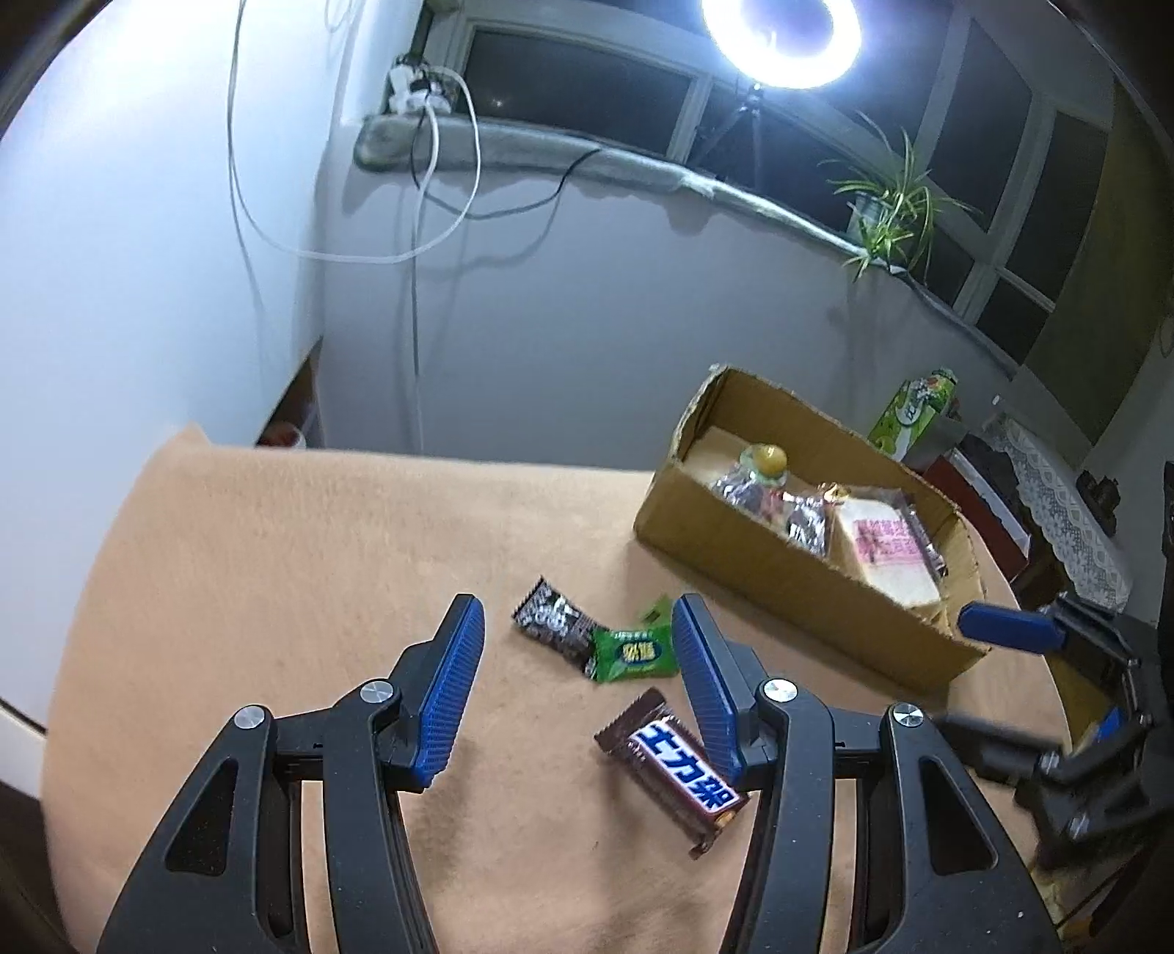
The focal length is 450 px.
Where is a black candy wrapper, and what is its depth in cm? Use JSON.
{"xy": [548, 617], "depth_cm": 20.7}
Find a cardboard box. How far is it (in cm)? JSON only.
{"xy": [682, 518], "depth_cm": 23.9}
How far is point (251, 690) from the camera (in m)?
0.14
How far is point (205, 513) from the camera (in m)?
0.19
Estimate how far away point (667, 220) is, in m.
0.54
